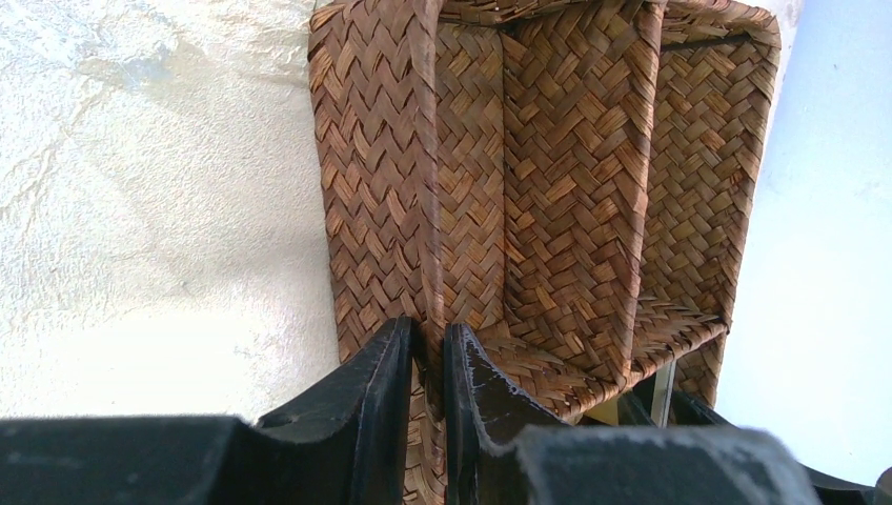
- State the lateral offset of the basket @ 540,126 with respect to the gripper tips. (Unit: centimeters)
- right: 4.6 cm
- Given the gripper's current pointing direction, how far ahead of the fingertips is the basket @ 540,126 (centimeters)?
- roughly 9.4 cm
